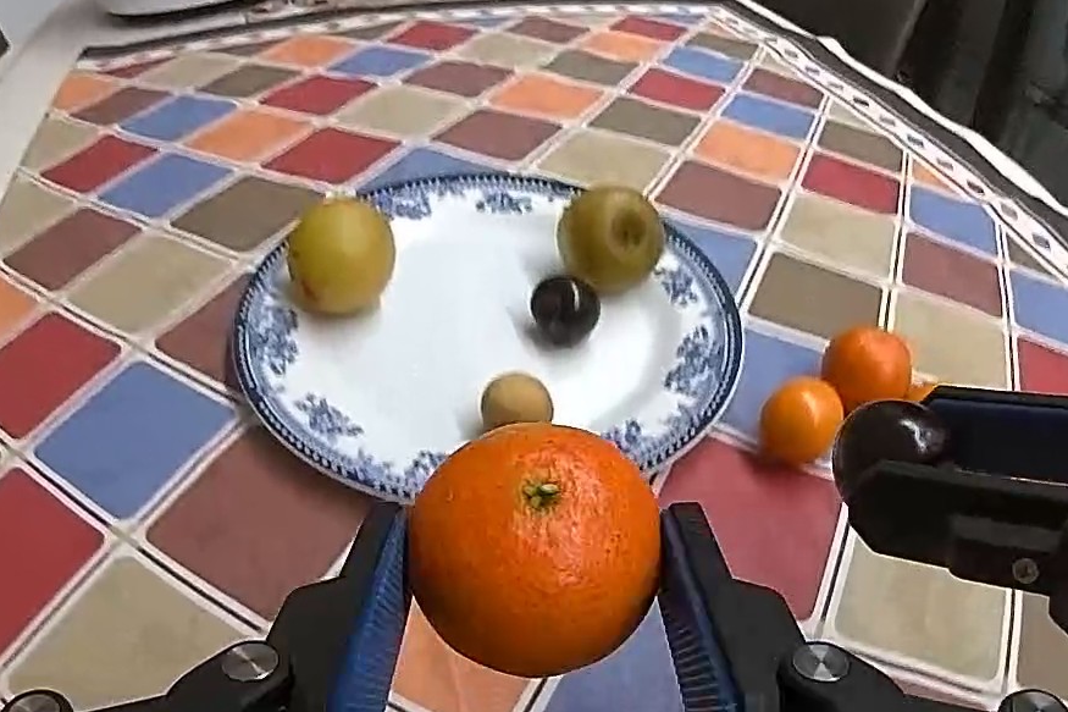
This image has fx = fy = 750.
To push the orange at [531, 535] away from the tangerine at [870, 364], which side of the orange at [531, 535] does my hand go on, left or right, from the camera's view?
A. left
B. right
B
Does the tangerine at [870, 364] fall short of being as close to the camera as the orange at [531, 535]?
A. no
B. yes
B
Excluding the object nearer the right edge of the view, which one remains, the orange at [531, 535] or the tangerine at [870, 364]?
A. the tangerine
B. the orange
B
Suppose a laser rangefinder on the camera measures both. Which reflection returns later, the tangerine at [870, 364] or the orange at [531, 535]?
A. the orange
B. the tangerine
B
